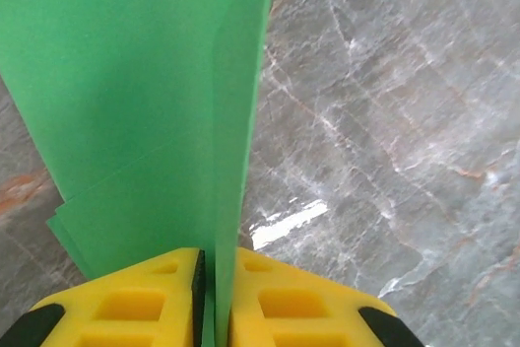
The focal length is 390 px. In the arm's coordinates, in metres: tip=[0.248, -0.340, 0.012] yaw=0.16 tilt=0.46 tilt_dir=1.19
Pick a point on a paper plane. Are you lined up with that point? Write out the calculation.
Paper plane: pixel (121, 32)
Spot straight below the gripper: (209, 264)
Offset right in the image ~ -0.020 m
Offset up in the image ~ 0.055 m
Image right, in the arm's axes = (cos(yaw), sin(yaw)) = (cos(0.16), sin(0.16)) = (0.987, 0.159)
Image up, in the arm's axes = (-sin(yaw), cos(yaw)) = (-0.159, 0.987)
Move = offset right * image right + offset up * image up = -0.020 * (0.987, 0.159) + 0.055 * (-0.159, 0.987) = (-0.028, 0.051) m
New position = tip + move = (0.248, -0.340) + (-0.028, 0.051) = (0.220, -0.289) m
Length of the move = sqrt((-0.028)**2 + 0.051**2) = 0.058 m
Lined up (within 0.02 m)? 0.058 >= 0.02, so no
